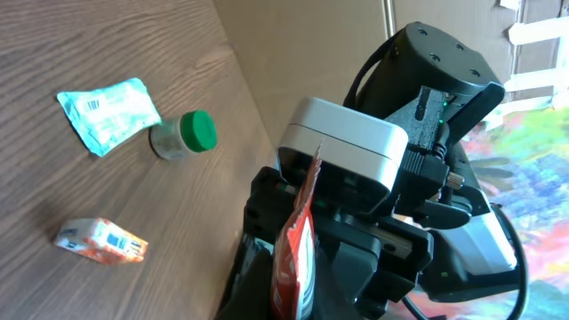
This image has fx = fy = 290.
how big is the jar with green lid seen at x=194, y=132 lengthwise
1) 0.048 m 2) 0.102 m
2) 0.102 m

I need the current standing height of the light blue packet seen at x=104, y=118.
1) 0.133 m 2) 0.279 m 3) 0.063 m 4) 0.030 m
4) 0.030 m

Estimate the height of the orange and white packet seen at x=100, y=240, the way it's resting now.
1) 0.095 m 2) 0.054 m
2) 0.054 m

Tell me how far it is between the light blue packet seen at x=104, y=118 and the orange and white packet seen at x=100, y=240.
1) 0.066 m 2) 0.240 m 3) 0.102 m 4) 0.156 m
4) 0.156 m

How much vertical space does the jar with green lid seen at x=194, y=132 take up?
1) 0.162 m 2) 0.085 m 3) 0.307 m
2) 0.085 m

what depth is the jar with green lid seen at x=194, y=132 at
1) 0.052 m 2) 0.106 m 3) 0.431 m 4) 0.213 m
3) 0.431 m

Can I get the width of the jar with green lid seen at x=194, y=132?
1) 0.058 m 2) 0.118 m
1) 0.058 m

